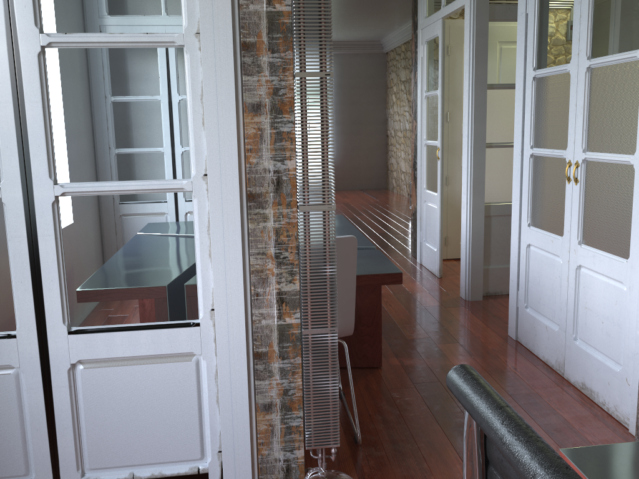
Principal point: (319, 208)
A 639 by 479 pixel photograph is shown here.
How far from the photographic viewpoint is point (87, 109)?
1.63 metres

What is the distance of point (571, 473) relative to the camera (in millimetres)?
494

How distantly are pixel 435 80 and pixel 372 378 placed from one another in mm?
2800

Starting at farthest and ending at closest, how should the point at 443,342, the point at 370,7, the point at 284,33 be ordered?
1. the point at 370,7
2. the point at 443,342
3. the point at 284,33

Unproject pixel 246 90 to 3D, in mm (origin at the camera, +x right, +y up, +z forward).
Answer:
(-216, 351, 1638)

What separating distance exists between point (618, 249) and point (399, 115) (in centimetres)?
828

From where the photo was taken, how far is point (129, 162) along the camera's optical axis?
1.66 m

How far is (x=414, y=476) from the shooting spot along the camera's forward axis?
2.11 meters

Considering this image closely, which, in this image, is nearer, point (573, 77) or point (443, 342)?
point (573, 77)

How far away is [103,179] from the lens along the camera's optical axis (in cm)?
166

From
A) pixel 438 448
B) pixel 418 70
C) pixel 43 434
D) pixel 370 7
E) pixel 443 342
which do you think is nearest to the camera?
pixel 43 434

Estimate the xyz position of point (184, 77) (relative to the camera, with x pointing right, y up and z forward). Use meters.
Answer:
(-0.40, 0.39, 1.65)

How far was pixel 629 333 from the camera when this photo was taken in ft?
7.77

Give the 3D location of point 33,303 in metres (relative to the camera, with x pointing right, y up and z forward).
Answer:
(-0.87, -0.29, 1.67)

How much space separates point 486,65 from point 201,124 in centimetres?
286

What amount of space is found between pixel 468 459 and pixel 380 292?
7.47 ft

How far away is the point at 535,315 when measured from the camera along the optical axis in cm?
318

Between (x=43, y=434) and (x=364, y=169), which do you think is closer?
(x=43, y=434)

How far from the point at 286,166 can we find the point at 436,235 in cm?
340

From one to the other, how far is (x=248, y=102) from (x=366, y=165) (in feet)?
32.9

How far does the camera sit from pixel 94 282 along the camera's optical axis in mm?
1703

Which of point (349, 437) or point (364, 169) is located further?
point (364, 169)

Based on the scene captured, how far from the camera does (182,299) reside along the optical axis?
1744 mm
